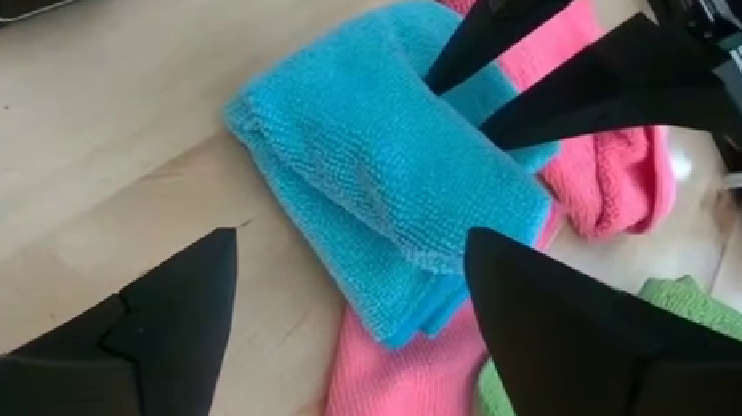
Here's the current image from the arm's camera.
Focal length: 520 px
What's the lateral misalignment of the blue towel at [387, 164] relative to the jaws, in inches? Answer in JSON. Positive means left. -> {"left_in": -0.4}
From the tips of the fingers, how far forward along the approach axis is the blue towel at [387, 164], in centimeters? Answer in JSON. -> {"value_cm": 4.7}
